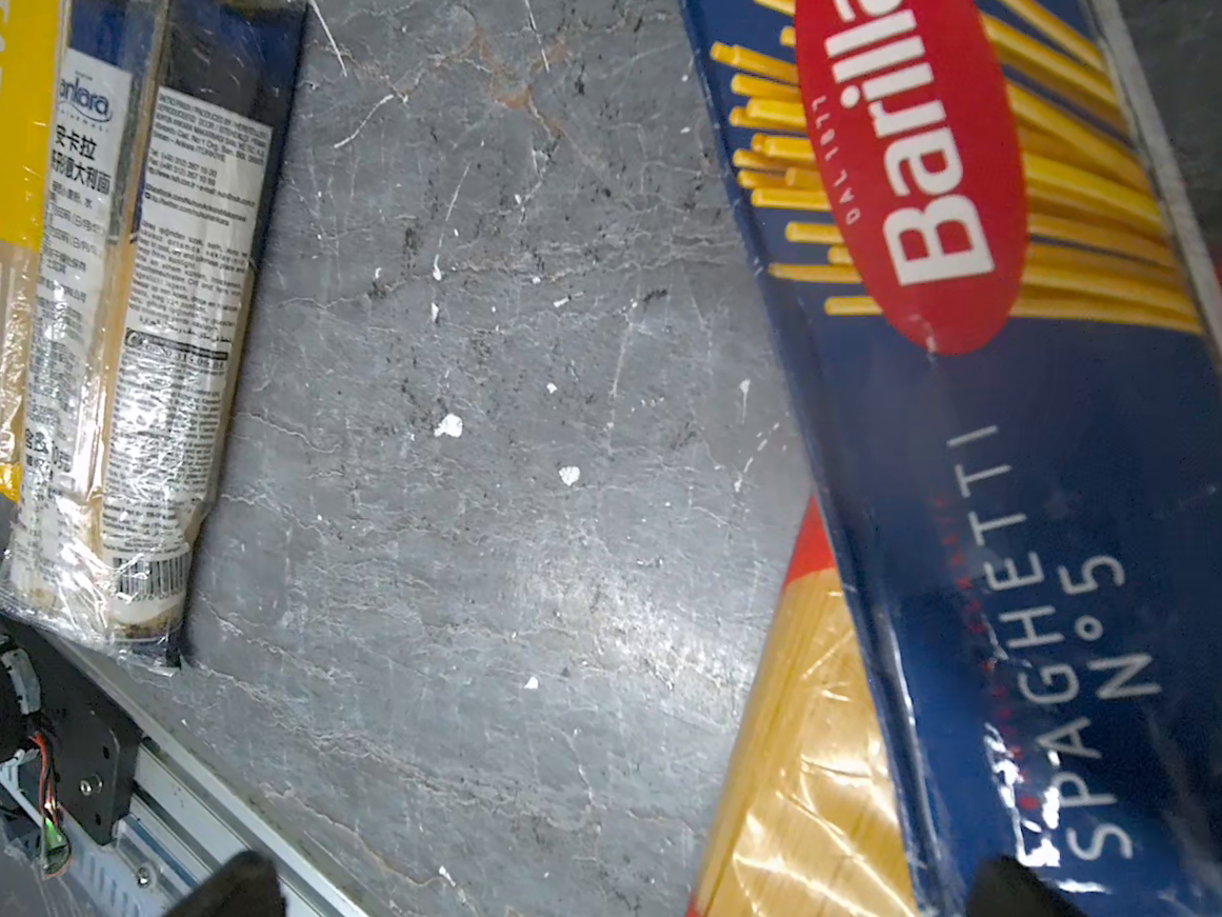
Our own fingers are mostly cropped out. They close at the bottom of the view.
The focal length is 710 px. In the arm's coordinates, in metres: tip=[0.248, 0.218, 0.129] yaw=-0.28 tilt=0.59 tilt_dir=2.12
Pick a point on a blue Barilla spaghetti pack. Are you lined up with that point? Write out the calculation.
Blue Barilla spaghetti pack: at (1028, 398)
Where the gripper would land: (802, 668)
Error right in the picture ≈ 0.046 m
Error up in the picture ≈ 0.062 m
Picture right, in the arm's axes = (cos(yaw), sin(yaw)) = (cos(-0.28), sin(-0.28)) = (0.961, -0.276)
Picture up, in the arm's axes = (-sin(yaw), cos(yaw)) = (0.276, 0.961)
Move = error right × picture right + error up × picture up = 0.046 × (0.961, -0.276) + 0.062 × (0.276, 0.961) = (0.061, 0.047) m
Goal = tip + move = (0.248, 0.218) + (0.061, 0.047) = (0.309, 0.265) m
Distance to move = √(0.061² + 0.047²) = 0.077 m
Lined up (within 0.02 m)? 0.077 ≥ 0.02, so no
